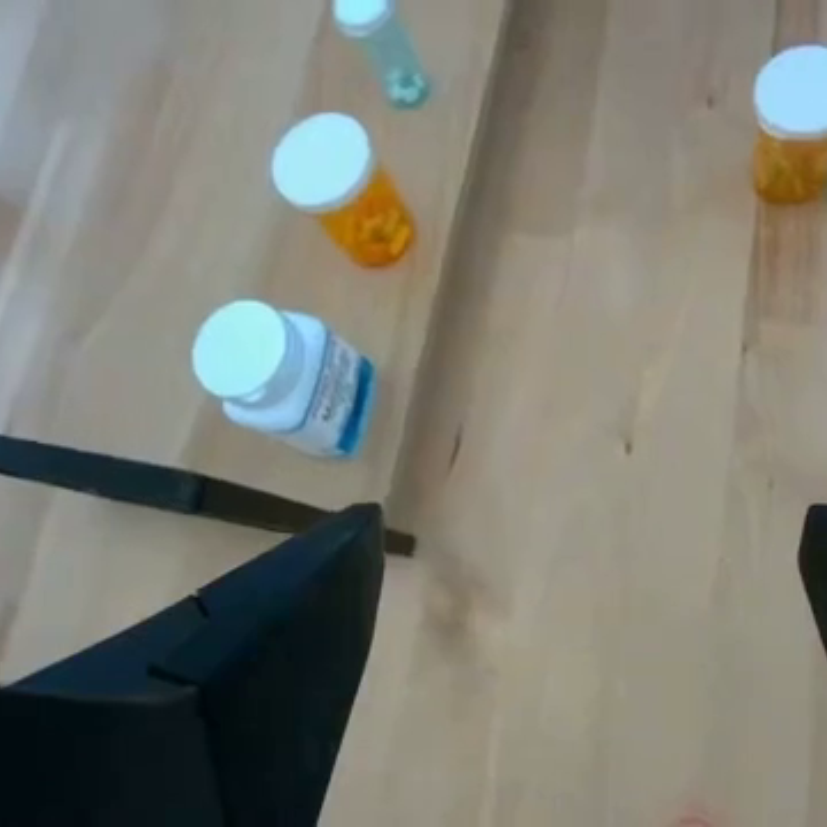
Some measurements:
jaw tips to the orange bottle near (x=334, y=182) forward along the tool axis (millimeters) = 231
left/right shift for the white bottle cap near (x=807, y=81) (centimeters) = right 11.7
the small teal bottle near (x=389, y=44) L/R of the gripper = left
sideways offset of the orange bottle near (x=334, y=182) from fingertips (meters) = left 0.090
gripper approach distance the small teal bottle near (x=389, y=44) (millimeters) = 300
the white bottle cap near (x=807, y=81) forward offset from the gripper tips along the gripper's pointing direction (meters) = 0.265
